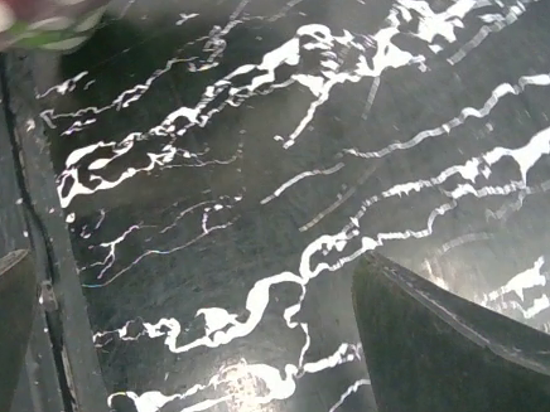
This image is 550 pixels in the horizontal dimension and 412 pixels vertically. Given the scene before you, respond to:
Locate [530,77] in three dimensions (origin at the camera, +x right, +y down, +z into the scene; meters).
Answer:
(0.144, -0.074, 0.332)

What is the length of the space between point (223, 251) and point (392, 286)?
218 mm

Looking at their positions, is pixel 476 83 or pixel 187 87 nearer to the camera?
pixel 476 83

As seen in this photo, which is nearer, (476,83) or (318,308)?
(318,308)

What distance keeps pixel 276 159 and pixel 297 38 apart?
8.9 centimetres

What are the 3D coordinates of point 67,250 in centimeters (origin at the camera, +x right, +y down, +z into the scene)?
(-14.1, 3.0, 35.8)

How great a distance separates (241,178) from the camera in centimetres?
34.7

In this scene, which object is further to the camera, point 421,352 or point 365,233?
point 365,233

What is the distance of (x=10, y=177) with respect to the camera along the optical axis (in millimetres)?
388

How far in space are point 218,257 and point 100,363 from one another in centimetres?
9.8

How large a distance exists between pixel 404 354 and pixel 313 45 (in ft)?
0.938

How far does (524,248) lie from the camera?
0.303m

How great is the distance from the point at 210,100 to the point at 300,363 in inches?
7.13

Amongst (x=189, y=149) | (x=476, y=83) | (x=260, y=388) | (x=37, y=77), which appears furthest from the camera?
(x=37, y=77)

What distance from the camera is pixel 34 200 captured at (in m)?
0.378

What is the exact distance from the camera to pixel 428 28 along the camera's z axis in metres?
0.356

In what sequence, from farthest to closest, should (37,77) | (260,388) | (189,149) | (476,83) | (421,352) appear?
(37,77) > (189,149) > (476,83) > (260,388) > (421,352)

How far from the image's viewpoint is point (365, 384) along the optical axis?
0.295 metres

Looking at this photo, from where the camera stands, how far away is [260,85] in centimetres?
36.7

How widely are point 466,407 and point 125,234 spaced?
0.947 ft

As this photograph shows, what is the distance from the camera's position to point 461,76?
13.42 inches

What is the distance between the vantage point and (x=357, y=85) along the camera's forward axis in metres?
0.352

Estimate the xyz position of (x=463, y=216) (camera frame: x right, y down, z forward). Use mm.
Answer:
(101, 5, 314)
